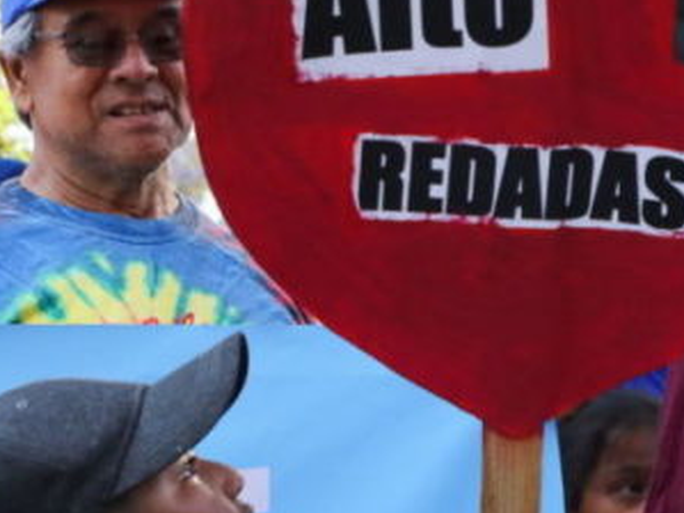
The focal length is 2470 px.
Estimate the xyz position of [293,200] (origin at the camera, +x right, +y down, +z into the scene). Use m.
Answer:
(-0.05, -0.06, 2.53)

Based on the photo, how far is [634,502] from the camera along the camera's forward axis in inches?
184

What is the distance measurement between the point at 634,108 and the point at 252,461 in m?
1.40

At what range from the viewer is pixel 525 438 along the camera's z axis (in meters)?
2.49

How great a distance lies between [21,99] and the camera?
3.96m

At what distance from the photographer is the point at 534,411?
2.50 m

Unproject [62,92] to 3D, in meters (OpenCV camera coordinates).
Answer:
(-0.43, -0.25, 3.78)

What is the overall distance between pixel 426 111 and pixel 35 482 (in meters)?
0.58

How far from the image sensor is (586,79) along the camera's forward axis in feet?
8.35

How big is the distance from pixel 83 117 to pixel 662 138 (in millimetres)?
1368

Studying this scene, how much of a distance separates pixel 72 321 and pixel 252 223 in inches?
47.5

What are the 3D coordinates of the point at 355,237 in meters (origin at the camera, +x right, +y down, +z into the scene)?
(0.01, -0.02, 2.53)

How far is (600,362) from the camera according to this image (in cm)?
257

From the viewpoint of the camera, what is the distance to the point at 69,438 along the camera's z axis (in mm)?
2664

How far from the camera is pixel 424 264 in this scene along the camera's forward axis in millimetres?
2543

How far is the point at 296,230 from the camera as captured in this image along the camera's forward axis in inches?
99.6
